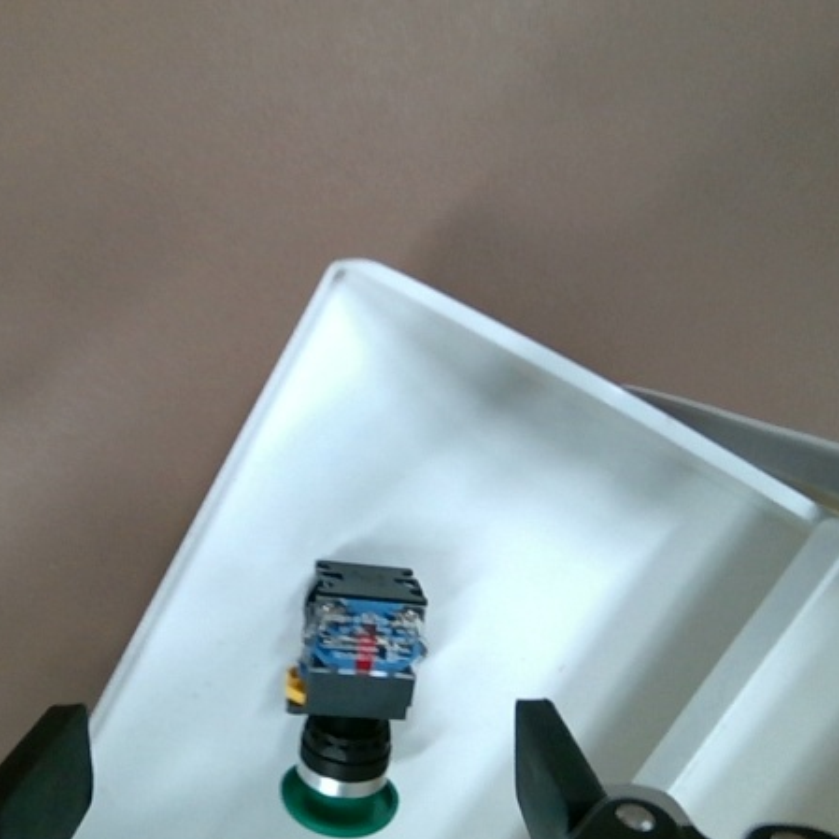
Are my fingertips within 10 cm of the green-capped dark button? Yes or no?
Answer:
yes
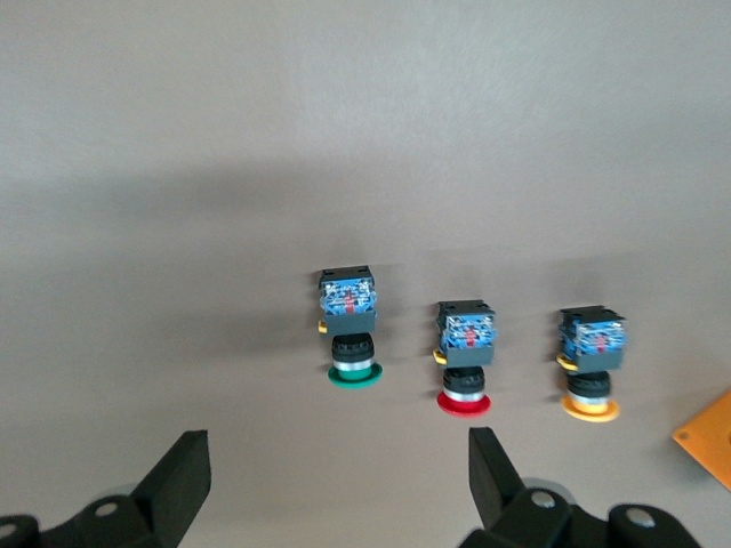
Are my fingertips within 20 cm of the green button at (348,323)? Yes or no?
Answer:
yes
